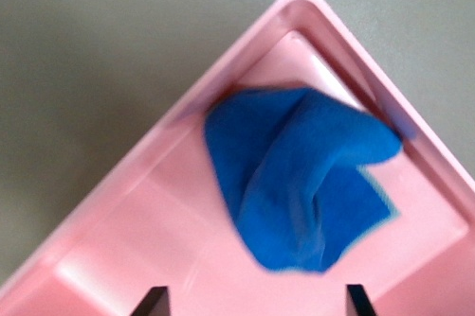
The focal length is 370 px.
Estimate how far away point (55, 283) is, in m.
0.31
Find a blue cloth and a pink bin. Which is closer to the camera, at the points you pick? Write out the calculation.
Blue cloth: at (290, 150), depth ≈ 23.5 cm
Pink bin: at (447, 272), depth ≈ 29.4 cm
Depths: 23.5 < 29.4
Closer to the camera: blue cloth
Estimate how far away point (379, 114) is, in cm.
26.8
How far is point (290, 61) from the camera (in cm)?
26.6
